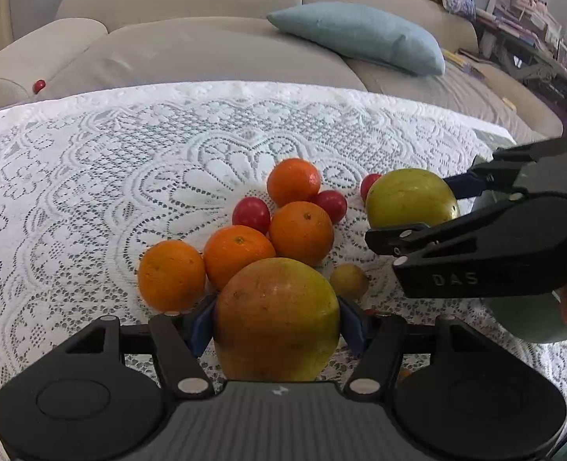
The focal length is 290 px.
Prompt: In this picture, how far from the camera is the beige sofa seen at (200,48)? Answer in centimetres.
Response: approx. 51.0 cm

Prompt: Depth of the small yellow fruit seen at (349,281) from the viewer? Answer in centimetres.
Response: approx. 18.9 cm

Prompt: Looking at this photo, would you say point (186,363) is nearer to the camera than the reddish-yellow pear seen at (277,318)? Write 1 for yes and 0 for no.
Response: 1

